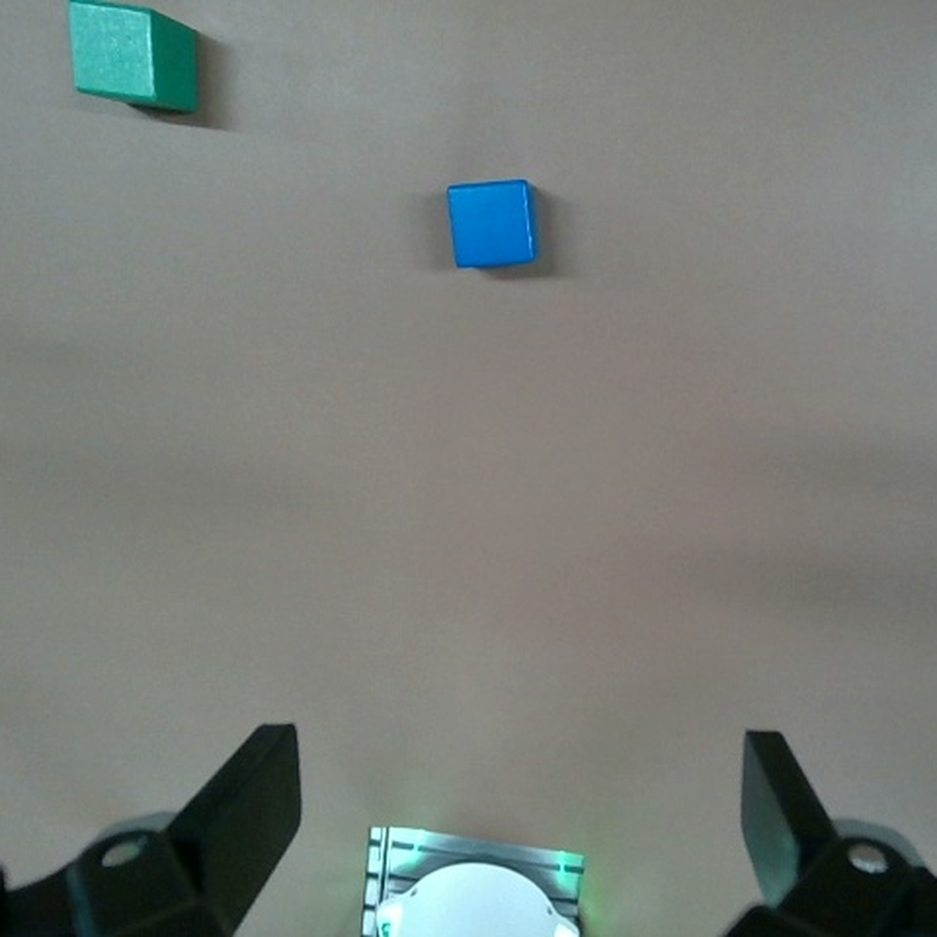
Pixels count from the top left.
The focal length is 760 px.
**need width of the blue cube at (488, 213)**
51mm.

